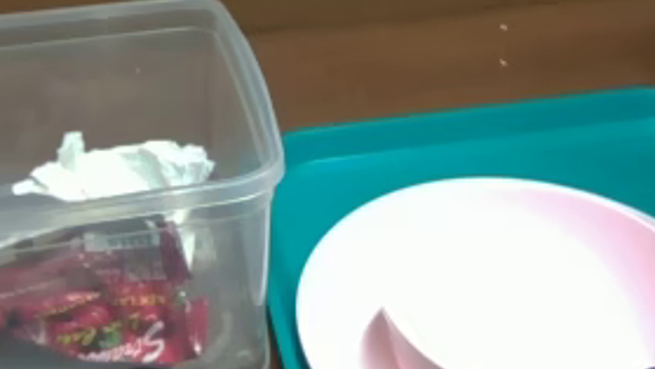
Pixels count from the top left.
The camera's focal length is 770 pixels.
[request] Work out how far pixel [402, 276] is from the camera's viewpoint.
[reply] about 0.353 meters
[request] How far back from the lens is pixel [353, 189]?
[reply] about 0.428 meters
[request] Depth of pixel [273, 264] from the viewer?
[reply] about 0.378 meters
